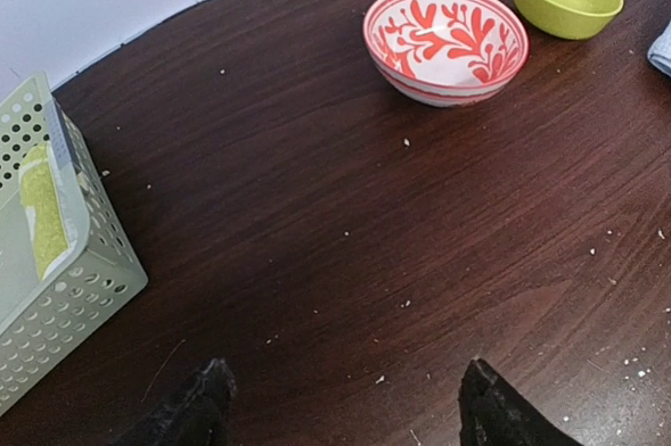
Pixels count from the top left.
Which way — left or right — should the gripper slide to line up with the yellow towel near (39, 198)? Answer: left
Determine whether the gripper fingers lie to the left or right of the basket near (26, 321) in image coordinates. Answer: right
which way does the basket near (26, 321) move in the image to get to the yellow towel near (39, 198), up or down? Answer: up
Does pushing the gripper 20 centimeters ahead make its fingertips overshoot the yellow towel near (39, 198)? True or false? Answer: true
